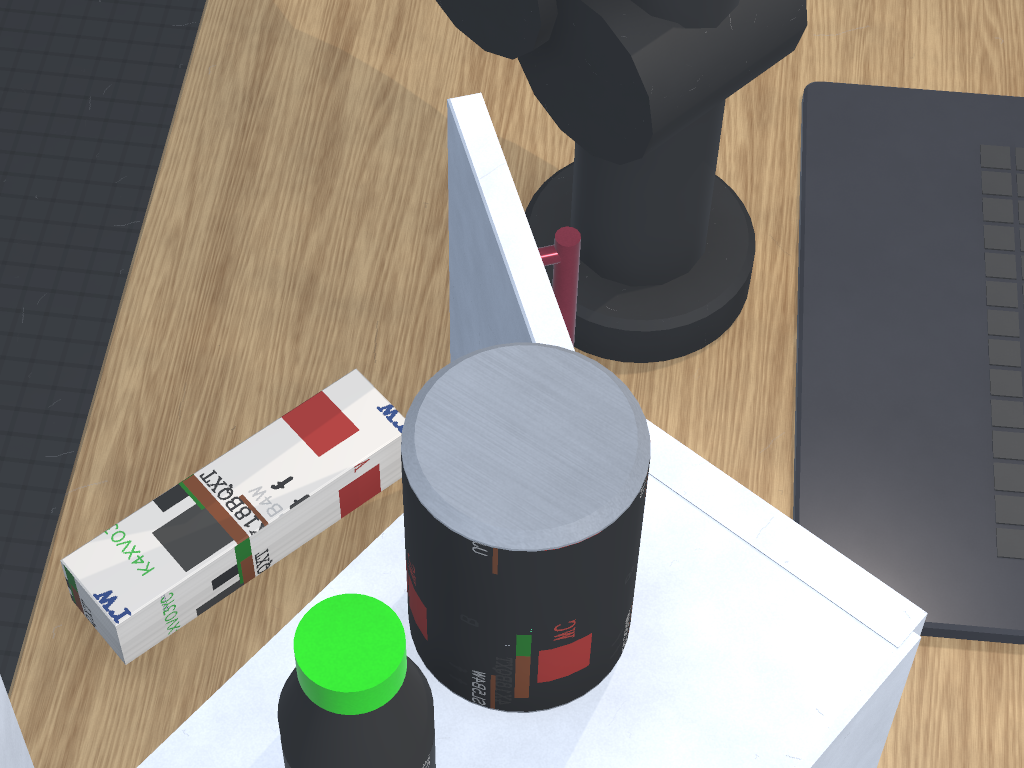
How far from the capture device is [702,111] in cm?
100.7

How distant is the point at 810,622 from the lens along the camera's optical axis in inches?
29.25

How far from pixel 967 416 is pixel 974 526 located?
2.55 inches

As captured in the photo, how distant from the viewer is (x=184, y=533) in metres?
1.028

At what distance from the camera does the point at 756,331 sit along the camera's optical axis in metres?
1.149

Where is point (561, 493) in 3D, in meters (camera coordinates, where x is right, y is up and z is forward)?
(0.014, -0.032, 0.641)

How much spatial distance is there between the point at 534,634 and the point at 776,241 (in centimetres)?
54.8

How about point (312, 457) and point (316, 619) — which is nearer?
point (316, 619)

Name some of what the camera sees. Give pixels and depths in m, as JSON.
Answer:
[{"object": "box", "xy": [236, 516], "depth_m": 1.034}, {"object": "bottle", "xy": [355, 691], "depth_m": 0.583}]

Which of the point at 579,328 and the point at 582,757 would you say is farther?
the point at 579,328

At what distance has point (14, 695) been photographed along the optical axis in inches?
40.18

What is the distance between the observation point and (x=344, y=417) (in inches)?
42.02

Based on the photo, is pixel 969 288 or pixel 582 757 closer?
pixel 582 757

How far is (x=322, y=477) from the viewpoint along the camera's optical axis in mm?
1047

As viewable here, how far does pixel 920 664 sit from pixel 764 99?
1.183 feet

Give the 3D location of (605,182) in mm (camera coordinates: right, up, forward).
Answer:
(45, 97, 1066)

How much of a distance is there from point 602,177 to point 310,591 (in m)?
0.243

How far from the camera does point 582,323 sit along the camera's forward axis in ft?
3.663
